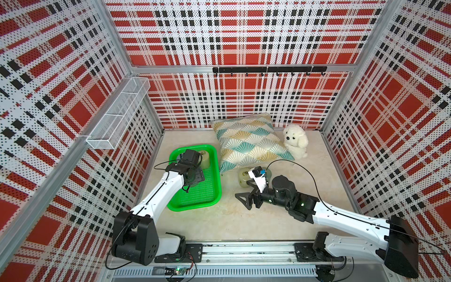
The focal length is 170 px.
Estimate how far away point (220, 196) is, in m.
0.843
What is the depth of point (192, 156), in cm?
67.8
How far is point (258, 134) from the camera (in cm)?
98.4
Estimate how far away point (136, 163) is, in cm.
99.2
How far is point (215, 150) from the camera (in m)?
1.008
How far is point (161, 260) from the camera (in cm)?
73.2
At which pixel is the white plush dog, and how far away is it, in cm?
(295, 139), 93.7 cm
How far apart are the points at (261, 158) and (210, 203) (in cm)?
35.5
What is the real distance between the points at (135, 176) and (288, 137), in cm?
88.9
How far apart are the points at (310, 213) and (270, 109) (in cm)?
79.4
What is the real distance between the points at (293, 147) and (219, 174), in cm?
45.2
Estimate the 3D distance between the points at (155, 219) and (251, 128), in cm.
69.7
